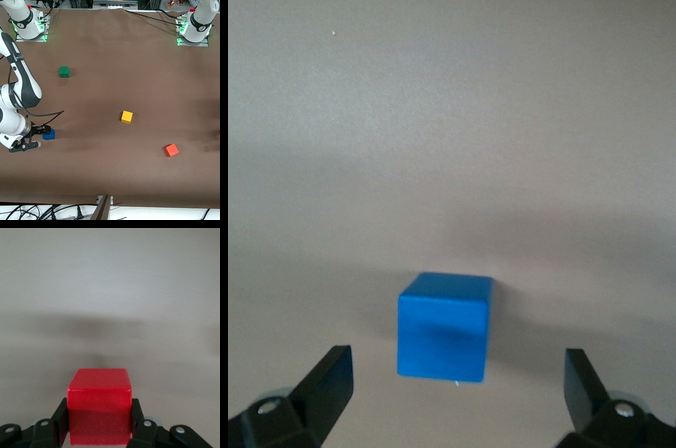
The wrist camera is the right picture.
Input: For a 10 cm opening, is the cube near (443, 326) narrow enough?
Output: Yes
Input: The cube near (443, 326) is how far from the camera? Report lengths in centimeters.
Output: About 20.2 cm
